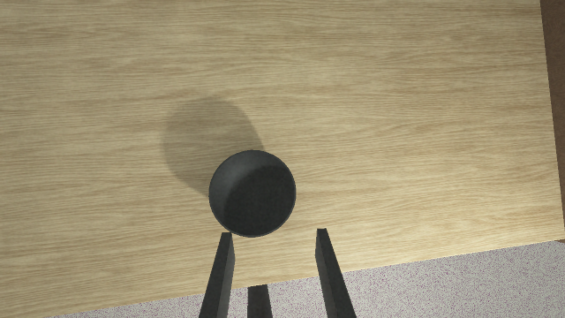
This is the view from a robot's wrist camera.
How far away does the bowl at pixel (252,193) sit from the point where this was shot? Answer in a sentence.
The camera sees the bowl at pixel (252,193) at a depth of 460 mm.
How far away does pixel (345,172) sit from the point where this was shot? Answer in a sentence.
The camera sees pixel (345,172) at a depth of 489 mm.
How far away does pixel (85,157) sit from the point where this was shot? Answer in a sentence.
The camera sees pixel (85,157) at a depth of 428 mm.
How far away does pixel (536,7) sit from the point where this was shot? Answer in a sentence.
The camera sees pixel (536,7) at a depth of 561 mm.
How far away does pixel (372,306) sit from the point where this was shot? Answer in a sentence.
The camera sees pixel (372,306) at a depth of 1309 mm.
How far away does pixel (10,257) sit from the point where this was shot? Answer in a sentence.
The camera sees pixel (10,257) at a depth of 409 mm.
